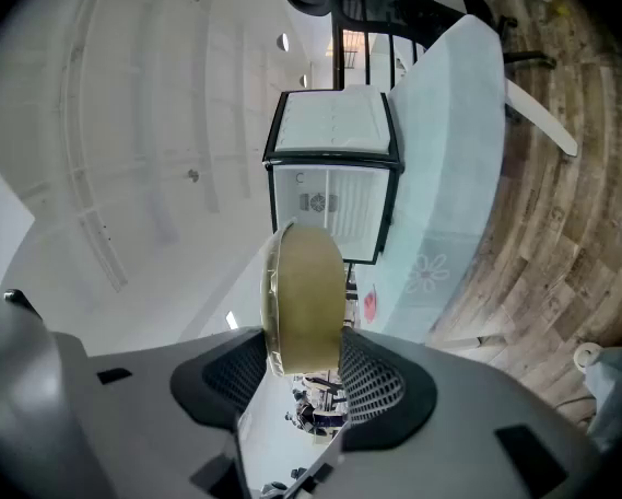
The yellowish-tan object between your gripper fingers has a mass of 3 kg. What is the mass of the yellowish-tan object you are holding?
The yellowish-tan object has a mass of 3 kg.
Tell me the distance from the viewpoint to point 331,360.
Close to 10.9 centimeters.
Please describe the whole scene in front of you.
My grey gripper with dark mesh pads is holding a yellowish-tan object in a bright indoor room. Beyond it are two black-framed bins beside a pale table edge with a flower design. The view is turned sideways, with a wood-look floor on the right and a large white surface on the left.
Point 387,234 closer than 30 centimeters to the lens? (Y/N)
N
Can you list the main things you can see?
I can see a yellowish-tan object between my gripper fingers, two black-framed clear bins, a pale table with a flower design, a wood-look floor, and a white ceiling or wall.
Need the camera-distance difference: point 445,254 minus the container seen at 305,294.
Point 445,254 is 27.5 centimeters farther back.
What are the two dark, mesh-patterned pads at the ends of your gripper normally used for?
They are used to grip and hold objects between the gripper's fingers.
For this image, determine the depth of point 414,315.
49.4 centimeters, roughly.
